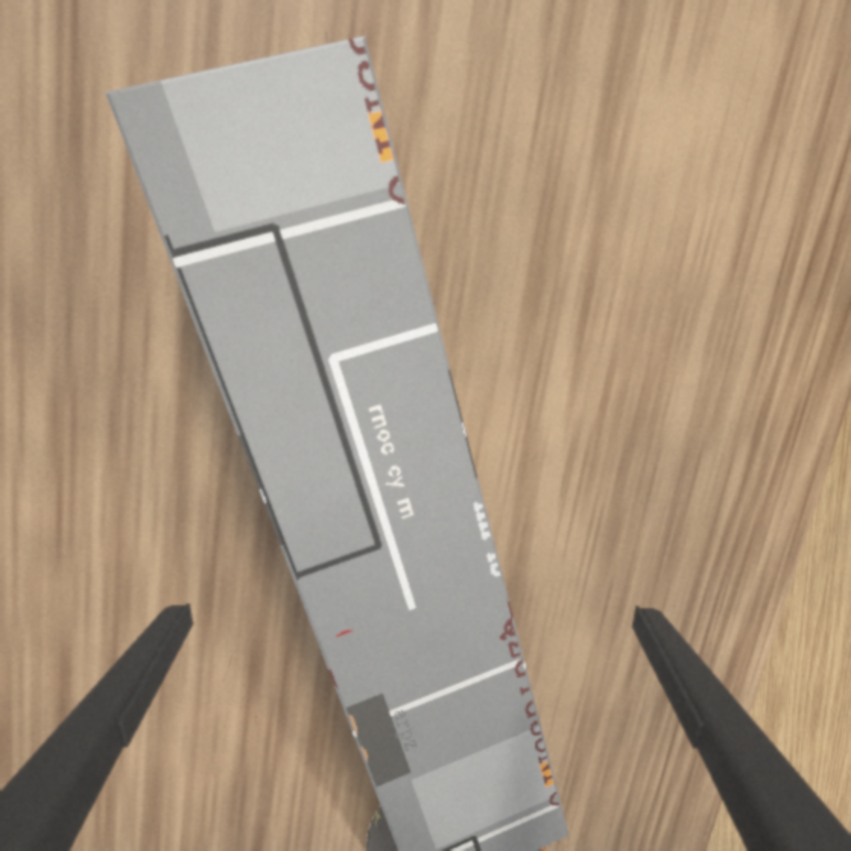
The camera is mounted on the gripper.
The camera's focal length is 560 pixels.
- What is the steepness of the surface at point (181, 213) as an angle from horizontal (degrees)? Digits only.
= 0
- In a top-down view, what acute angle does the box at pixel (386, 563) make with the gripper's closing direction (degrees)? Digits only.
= 74
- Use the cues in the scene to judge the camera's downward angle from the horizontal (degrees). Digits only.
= 71
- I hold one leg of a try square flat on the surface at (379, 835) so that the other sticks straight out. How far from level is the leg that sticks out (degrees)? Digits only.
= 0
